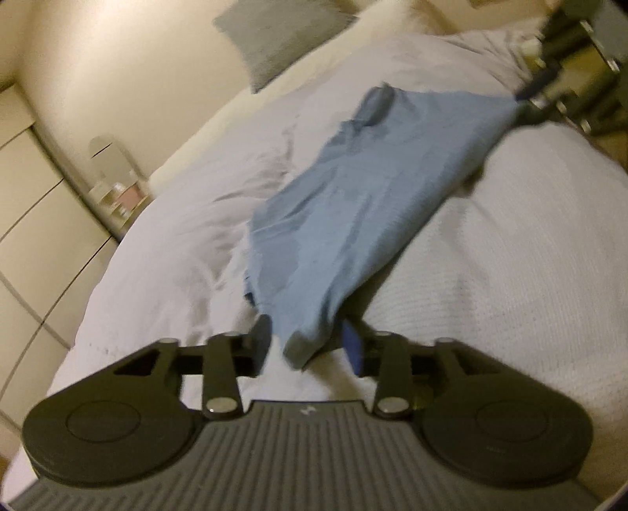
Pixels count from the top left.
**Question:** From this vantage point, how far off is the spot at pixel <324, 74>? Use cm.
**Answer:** 70.8

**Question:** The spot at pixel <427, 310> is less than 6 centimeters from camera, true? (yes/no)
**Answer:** No.

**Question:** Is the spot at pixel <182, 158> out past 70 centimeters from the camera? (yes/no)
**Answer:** Yes.

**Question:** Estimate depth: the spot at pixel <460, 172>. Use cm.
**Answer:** 16.0

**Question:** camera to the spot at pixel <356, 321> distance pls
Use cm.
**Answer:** 12.7

